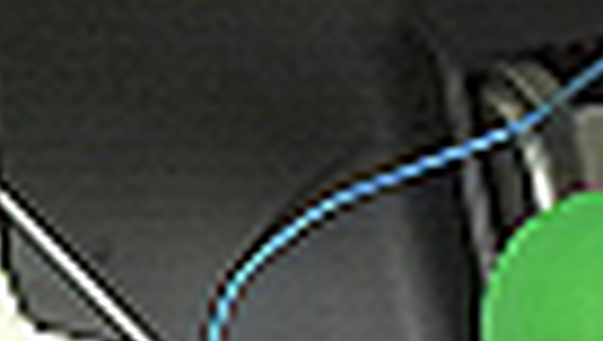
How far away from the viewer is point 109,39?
15.94 inches

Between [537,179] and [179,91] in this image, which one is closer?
[537,179]

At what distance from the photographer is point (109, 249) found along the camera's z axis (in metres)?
0.394

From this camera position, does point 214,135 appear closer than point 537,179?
No

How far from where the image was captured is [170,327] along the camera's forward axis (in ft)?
1.277

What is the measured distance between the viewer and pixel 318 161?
399 millimetres

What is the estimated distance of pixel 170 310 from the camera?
1.281 ft

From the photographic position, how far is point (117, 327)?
399 mm

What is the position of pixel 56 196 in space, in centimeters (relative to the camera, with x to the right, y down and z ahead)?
(-11.6, 1.2, 39.7)

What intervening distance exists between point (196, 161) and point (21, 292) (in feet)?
0.349

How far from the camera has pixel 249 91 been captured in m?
0.403

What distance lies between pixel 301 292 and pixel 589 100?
0.164m

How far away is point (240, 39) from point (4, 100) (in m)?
0.117

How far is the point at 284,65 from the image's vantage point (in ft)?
1.328

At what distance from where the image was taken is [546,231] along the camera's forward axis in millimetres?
183

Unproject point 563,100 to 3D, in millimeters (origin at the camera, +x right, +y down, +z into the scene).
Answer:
(107, -28, 314)

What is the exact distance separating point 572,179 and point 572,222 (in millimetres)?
139

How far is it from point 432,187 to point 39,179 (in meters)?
0.190

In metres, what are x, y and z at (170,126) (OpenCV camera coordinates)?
(-0.064, -0.022, 0.401)

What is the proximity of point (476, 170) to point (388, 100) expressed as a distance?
0.067 metres

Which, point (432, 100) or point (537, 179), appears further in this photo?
point (432, 100)
